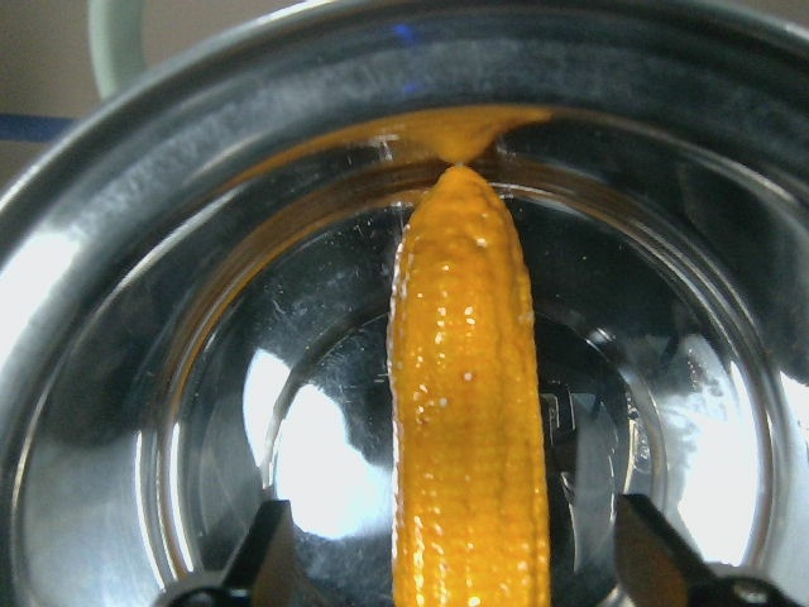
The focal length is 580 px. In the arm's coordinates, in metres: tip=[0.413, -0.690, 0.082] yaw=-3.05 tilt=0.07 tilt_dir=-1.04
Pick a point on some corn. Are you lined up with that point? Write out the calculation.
Corn: pixel (468, 380)
Where the gripper would land: (451, 519)
Error right in the picture ≈ 0.005 m
Error up in the picture ≈ 0.040 m
Picture right, in the arm's axes = (cos(yaw), sin(yaw)) = (cos(-3.05), sin(-3.05)) = (-0.996, -0.091)
Picture up, in the arm's axes = (-sin(yaw), cos(yaw)) = (0.091, -0.996)
Move = error right * picture right + error up * picture up = 0.005 * (-0.996, -0.091) + 0.040 * (0.091, -0.996) = (-0.001, -0.040) m
New position = tip + move = (0.413, -0.690) + (-0.001, -0.040) = (0.412, -0.730) m
Length of the move = sqrt((-0.001)^2 + (-0.040)^2) = 0.040 m
Lined up (within 0.02 m)? 0.040 >= 0.02, so no
